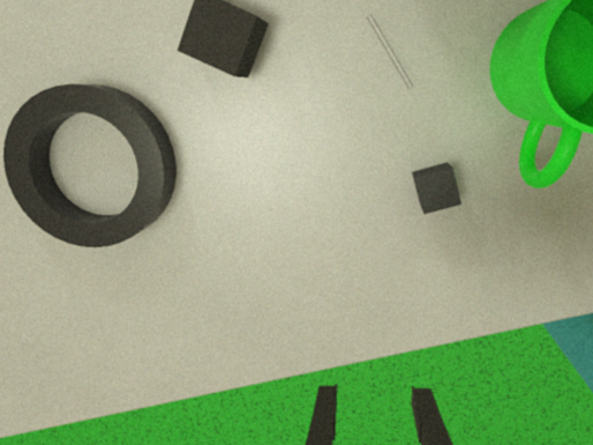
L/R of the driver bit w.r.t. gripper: right
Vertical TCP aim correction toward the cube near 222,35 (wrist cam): up
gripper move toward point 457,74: right by 0.062 m, then up by 0.113 m, then forward by 0.202 m
